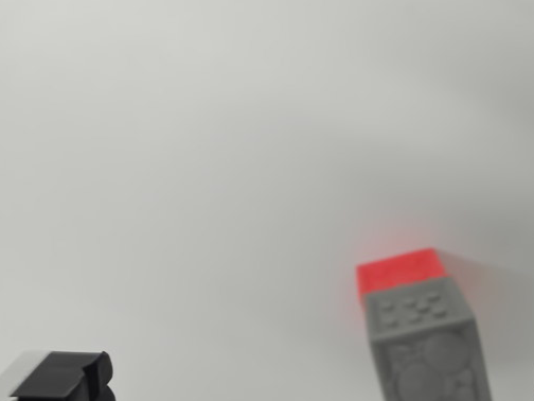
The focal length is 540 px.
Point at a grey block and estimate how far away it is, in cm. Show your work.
Location: (424, 335)
Edge pixels: (375, 362), (478, 339)
Span in the image = sqrt((478 - 375)^2 + (362 - 339)^2) = 106 px
Physical span ≈ 5.2 cm
Distance from the camera = focal length * physical span / span in the image = 540 * 5.2 / 106 = 26.5 cm
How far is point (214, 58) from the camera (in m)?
0.323
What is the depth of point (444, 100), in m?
0.331
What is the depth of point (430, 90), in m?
0.330
